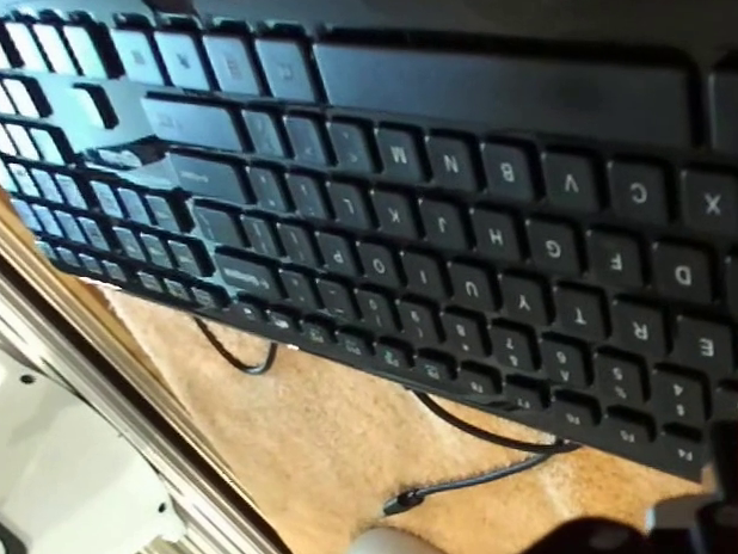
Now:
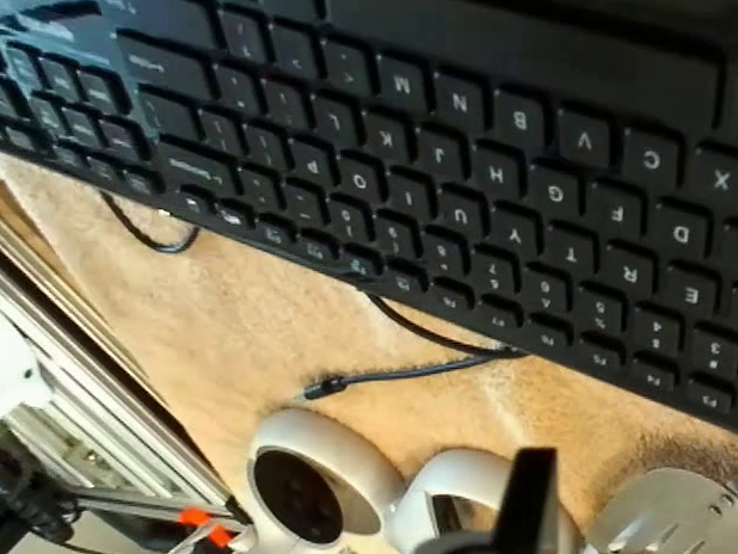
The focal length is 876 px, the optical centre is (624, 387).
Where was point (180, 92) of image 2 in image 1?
[225, 201]
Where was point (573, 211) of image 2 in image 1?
[574, 267]
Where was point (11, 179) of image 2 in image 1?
[127, 317]
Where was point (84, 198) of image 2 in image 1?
[183, 327]
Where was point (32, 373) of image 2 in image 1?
[166, 507]
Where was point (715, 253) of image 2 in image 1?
[724, 293]
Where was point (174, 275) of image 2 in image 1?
[264, 396]
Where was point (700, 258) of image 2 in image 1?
[707, 301]
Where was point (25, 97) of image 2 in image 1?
[114, 229]
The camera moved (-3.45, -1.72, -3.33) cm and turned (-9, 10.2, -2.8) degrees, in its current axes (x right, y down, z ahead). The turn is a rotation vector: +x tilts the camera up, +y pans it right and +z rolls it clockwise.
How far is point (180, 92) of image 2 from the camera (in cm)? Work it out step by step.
In image 1: (225, 201)
Lens distortion: small
With the camera's turn undone = (225, 201) rotated by (9, -10.2, 2.8) degrees = (4, -6)
Disparity in x = 4 - 180 = -176 px
Pixels from centre = 4 - 624 = -620 px
Depth = (focal length × move right - pixels from centre × move ahead) / disparity = (876 × (-3.45) - (-620) × (-3.33)) / (-176) = (-3022.2 - 2064.6) / (-176) = -5086.8 / (-176) = 28.9 cm
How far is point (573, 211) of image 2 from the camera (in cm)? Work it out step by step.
In image 1: (574, 267)
Lens distortion: small
With the camera's turn undone = (574, 267) rotated by (9, -10.2, 2.8) degrees = (419, 111)
Disparity in x = 419 - 573 = -154 px
Pixels from centre = 419 - 624 = -205 px
Depth = (focal length × move right - pixels from centre × move ahead) / disparity = (876 × (-3.45) - (-205) × (-3.33)) / (-154) = (-3022.2 - 682.65) / (-154) = -3704.85 / (-154) = 24.1 cm
